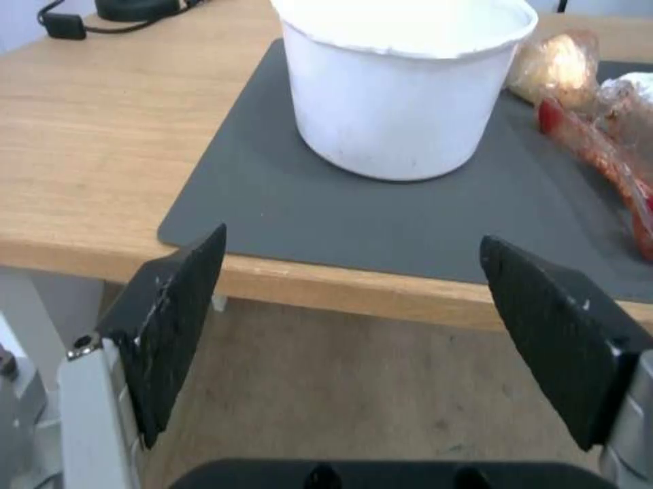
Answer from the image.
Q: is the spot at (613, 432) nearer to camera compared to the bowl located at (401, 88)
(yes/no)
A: Yes.
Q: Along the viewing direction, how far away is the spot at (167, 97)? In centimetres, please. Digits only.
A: 38.6
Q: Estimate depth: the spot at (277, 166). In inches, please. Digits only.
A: 11.6
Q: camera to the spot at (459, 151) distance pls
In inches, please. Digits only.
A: 11.1
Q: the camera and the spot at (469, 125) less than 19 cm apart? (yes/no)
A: No.
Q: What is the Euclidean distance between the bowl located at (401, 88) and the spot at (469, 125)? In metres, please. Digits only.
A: 0.075
